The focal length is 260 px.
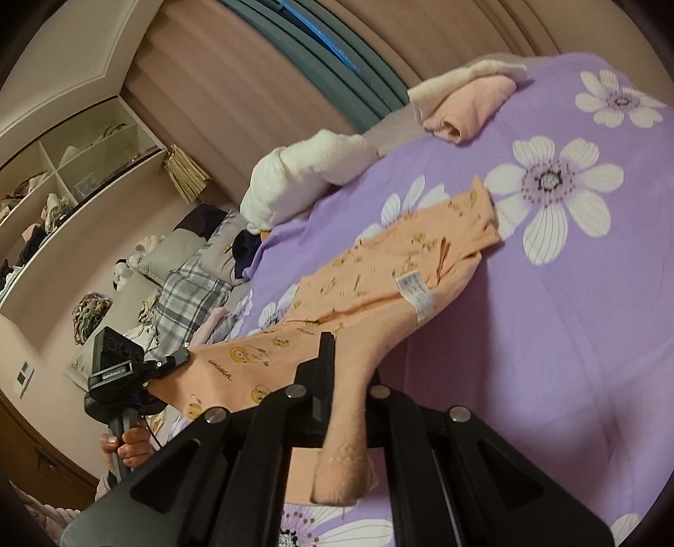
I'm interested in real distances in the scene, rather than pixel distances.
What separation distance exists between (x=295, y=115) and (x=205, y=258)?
93.5 centimetres

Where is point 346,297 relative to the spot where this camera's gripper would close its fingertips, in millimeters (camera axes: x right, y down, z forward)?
(13, -2, 276)

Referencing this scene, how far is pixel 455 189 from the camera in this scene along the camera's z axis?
403 millimetres

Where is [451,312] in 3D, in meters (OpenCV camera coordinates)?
(0.120, 0.039, 0.253)

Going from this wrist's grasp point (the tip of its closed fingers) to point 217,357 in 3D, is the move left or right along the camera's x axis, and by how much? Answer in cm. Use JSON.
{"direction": "left", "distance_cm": 12.6}

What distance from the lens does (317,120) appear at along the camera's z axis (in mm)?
1269

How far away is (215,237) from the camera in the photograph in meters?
1.327

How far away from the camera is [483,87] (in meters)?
0.360

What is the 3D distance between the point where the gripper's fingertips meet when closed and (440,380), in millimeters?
135

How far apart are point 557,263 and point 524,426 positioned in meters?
0.156

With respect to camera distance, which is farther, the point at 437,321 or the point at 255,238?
the point at 255,238

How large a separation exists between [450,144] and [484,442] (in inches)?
21.78

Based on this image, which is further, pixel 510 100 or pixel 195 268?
pixel 195 268

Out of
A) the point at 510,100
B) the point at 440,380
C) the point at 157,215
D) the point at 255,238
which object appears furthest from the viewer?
the point at 157,215

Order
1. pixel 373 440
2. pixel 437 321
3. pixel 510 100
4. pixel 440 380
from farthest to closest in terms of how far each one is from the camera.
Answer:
pixel 510 100
pixel 437 321
pixel 440 380
pixel 373 440

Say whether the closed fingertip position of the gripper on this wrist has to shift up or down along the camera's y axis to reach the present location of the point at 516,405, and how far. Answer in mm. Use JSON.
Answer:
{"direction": "down", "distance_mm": 61}

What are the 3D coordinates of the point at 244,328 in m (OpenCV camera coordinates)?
(-0.263, 0.150, 0.684)

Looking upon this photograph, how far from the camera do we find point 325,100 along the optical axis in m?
1.179

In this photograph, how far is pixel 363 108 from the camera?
3.728ft

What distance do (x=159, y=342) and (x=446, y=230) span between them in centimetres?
106.7

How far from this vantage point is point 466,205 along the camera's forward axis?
343 millimetres

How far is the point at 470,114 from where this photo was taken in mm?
377

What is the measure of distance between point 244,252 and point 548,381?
0.974 metres

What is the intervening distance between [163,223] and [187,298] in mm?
930

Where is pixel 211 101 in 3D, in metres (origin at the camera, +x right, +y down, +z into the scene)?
(-0.815, -1.122, 1.242)

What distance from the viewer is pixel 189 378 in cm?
22.5

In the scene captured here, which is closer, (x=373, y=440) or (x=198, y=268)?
(x=373, y=440)
